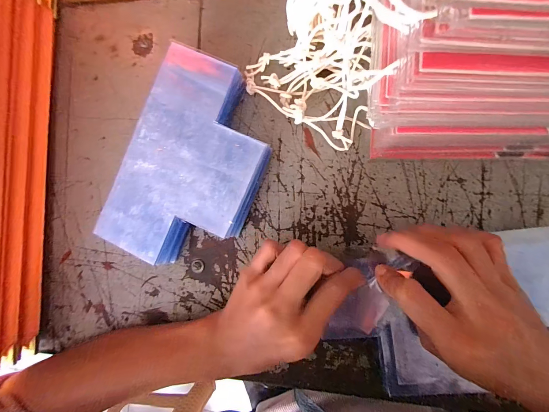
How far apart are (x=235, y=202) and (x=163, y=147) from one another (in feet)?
0.247

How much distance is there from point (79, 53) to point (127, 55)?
49mm

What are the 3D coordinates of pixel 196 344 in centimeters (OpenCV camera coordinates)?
(-6.2, 11.0, 21.3)

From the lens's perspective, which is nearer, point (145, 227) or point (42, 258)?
point (145, 227)

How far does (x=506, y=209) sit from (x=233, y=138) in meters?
0.219

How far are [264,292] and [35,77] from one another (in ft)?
0.946

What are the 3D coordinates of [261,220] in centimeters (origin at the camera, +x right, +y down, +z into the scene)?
(-1.1, 1.3, 23.7)

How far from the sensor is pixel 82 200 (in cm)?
26.4

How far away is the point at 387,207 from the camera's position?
0.221 m

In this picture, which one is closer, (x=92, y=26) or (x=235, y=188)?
(x=235, y=188)

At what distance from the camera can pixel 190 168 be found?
8.47 inches

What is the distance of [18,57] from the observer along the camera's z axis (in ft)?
0.766

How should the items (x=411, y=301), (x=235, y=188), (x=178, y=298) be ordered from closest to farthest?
(x=411, y=301), (x=235, y=188), (x=178, y=298)

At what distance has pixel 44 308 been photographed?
26.4 centimetres

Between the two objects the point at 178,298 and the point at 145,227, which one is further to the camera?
the point at 178,298

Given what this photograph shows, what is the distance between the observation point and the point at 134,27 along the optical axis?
10.08 inches

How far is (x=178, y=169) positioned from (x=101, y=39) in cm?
16.1

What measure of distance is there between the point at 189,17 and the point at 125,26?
0.065 metres

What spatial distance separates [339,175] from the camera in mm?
228

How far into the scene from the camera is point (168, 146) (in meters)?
0.217

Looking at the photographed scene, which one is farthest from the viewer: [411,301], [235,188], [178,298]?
[178,298]

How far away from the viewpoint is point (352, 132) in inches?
8.85

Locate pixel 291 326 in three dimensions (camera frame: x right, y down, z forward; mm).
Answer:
(10, 74, 165)
